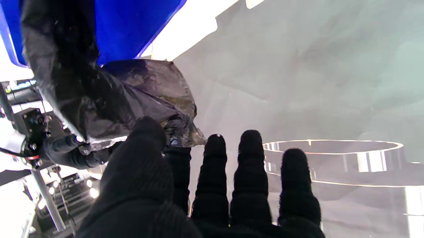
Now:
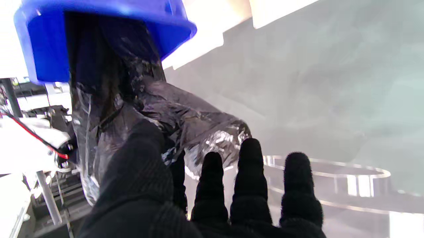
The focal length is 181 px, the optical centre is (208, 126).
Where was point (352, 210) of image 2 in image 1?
[364, 187]
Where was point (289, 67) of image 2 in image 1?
[287, 46]
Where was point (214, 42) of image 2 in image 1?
[207, 28]
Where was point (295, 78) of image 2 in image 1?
[295, 56]
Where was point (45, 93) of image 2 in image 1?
[40, 100]
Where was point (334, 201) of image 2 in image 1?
[344, 179]
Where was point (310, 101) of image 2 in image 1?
[312, 78]
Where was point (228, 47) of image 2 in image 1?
[222, 32]
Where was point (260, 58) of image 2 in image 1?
[256, 40]
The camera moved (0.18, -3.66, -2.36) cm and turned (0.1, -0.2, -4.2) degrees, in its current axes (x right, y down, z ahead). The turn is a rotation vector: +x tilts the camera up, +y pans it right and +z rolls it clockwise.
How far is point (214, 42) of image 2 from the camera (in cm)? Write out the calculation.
Same point in image 1: (207, 28)
Lens distortion: small
With the camera's turn undone = (207, 28) rotated by (-0.1, 0.2, 4.2) degrees = (215, 29)
Parallax in y = 29 − 42 = -13 px
Pixels from centre = 29 − 126 = -97 px
Depth = (focal length × move down − pixels from centre × move ahead) / parallax = (181 × (-3.66) − (-97) × (-2.36)) / (-13) = (-662.46 − 228.92) / (-13) = -891.38 / (-13) = 68.6 cm
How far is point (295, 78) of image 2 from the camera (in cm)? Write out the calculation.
Same point in image 1: (295, 56)
Lens distortion: small
With the camera's turn undone = (295, 56) rotated by (-0.1, 0.2, 4.2) degrees = (301, 63)
Parallax in y = 63 − 78 = -15 px
Pixels from centre = 63 − 126 = -63 px
Depth = (focal length × move down − pixels from centre × move ahead) / parallax = (181 × (-3.66) − (-63) × (-2.36)) / (-15) = (-662.46 − 148.68) / (-15) = -811.14 / (-15) = 54.1 cm
